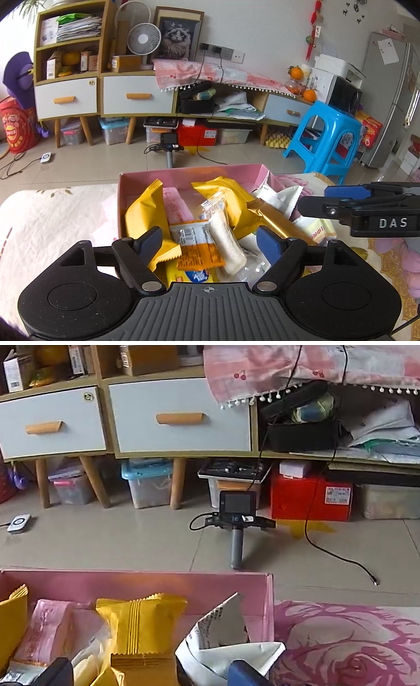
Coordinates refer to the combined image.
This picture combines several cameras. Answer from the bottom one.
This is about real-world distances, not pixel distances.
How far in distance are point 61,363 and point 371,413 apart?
0.919 m

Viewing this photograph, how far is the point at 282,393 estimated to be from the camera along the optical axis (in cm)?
94.0

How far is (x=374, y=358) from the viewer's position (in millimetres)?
910

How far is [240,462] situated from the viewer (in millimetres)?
1084

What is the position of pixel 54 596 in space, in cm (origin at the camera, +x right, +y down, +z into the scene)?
(-14.2, 7.3, 33.6)

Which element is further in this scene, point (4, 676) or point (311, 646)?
point (311, 646)

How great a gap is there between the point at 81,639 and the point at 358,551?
2.743ft

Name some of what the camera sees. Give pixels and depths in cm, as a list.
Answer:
- stand [238,511]: 91.8 cm
- gold bar [150,675]: 21.4 cm
- cloth [362,665]: 27.5 cm
- pink packet [46,638]: 27.2 cm

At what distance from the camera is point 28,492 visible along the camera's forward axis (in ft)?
4.457

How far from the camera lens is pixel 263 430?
100.6 cm

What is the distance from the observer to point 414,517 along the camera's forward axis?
1.078 meters

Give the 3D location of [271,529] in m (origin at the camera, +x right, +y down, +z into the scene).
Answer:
(0.166, 0.034, 1.055)

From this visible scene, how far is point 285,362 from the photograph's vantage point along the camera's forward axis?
0.921 m

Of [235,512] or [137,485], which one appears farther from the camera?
[137,485]

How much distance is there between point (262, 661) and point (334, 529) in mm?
895

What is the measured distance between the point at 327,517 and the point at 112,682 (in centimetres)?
95.1

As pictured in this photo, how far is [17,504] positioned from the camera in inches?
50.65

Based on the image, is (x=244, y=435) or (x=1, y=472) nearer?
(x=244, y=435)
